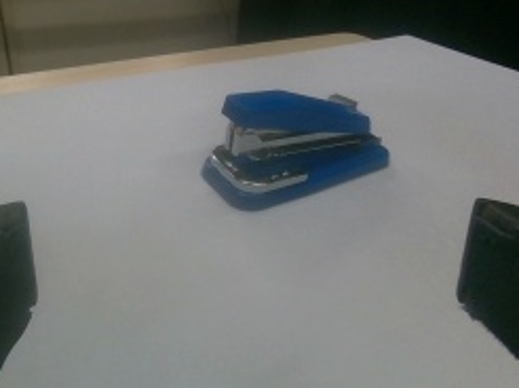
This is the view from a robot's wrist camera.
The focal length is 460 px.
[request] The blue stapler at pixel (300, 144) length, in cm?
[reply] 11.3
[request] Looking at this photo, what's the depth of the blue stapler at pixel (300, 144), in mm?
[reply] 296
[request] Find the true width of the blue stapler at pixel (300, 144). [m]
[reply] 0.068
